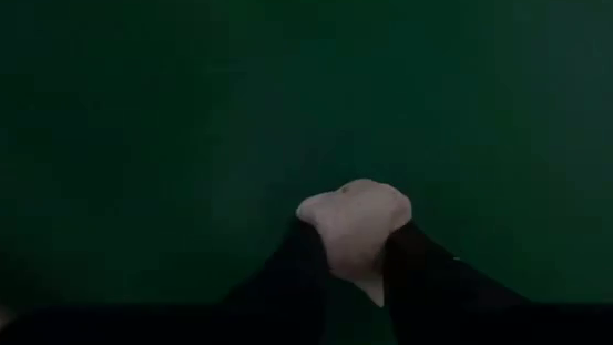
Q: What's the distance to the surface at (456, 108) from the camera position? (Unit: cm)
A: The camera is 11.9 cm from the surface at (456, 108).
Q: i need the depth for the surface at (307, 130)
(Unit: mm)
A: The depth is 122 mm.
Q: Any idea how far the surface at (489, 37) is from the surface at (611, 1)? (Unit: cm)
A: My estimate is 4.5 cm.
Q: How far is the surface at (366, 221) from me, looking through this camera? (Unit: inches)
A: 3.6 in from the camera.
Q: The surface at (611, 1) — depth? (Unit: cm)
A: The camera is 12.0 cm from the surface at (611, 1).
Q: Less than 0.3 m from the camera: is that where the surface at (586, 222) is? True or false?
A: True
